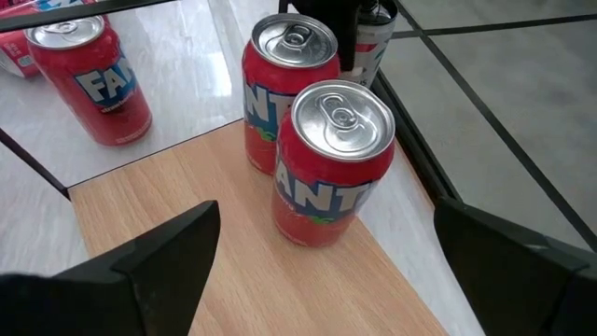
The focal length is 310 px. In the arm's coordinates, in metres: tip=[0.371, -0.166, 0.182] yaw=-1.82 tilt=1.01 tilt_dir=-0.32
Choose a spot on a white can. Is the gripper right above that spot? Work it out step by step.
White can: pixel (378, 15)
Going straight down, the gripper lands at: (289, 310)
Error right in the image ~ 0.058 m
Error up in the image ~ 0.198 m
Image right, in the arm's axes = (cos(yaw), sin(yaw)) = (cos(-1.82), sin(-1.82)) = (-0.247, -0.969)
Image up, in the arm's axes = (-sin(yaw), cos(yaw)) = (0.969, -0.247)
Move = error right * image right + error up * image up = 0.058 * (-0.247, -0.969) + 0.198 * (0.969, -0.247) = (0.178, -0.105) m
Target = tip + move = (0.371, -0.166) + (0.178, -0.105) = (0.549, -0.271) m
Distance to move = sqrt(0.178**2 + (-0.105)**2) = 0.207 m
Lined up (within 0.02 m)? 0.207 >= 0.02, so no
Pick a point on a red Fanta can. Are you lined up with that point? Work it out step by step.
Red Fanta can: pixel (289, 56)
Going straight down, the gripper lands at: (289, 310)
Error right in the image ~ -0.014 m
Error up in the image ~ 0.114 m
Image right, in the arm's axes = (cos(yaw), sin(yaw)) = (cos(-1.82), sin(-1.82)) = (-0.247, -0.969)
Image up, in the arm's axes = (-sin(yaw), cos(yaw)) = (0.969, -0.247)
Move = error right * image right + error up * image up = -0.014 * (-0.247, -0.969) + 0.114 * (0.969, -0.247) = (0.114, -0.015) m
Target = tip + move = (0.371, -0.166) + (0.114, -0.015) = (0.485, -0.181) m
Distance to move = sqrt(0.114**2 + (-0.015)**2) = 0.115 m
Lined up (within 0.02 m)? 0.115 >= 0.02, so no
